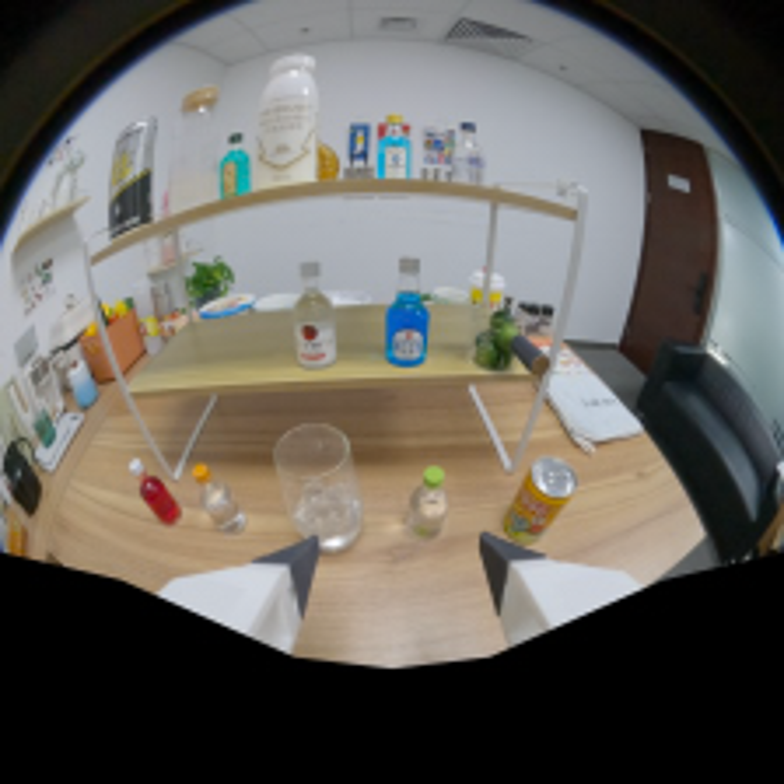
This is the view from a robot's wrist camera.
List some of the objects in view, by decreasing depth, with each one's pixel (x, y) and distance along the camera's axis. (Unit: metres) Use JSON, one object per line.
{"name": "green potted plant", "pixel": [208, 281], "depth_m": 1.201}
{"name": "two-tier wooden shelf", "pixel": [253, 351], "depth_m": 0.317}
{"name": "clear glass cup", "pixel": [313, 460], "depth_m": 0.277}
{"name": "small bottle with green cap", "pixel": [428, 509], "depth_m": 0.265}
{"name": "small bottle with orange cap", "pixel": [218, 502], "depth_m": 0.265}
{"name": "blue liquor bottle", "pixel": [407, 323], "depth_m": 0.262}
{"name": "clear liquor bottle", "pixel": [467, 162], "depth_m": 0.256}
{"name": "small red bottle", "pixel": [152, 491], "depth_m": 0.256}
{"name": "clear liquor bottle", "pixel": [313, 313], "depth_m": 0.251}
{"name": "blue liquor bottle", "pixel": [236, 176], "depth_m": 0.248}
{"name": "blue liquor bottle", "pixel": [393, 148], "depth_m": 0.245}
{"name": "yellow beverage can", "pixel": [544, 491], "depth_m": 0.245}

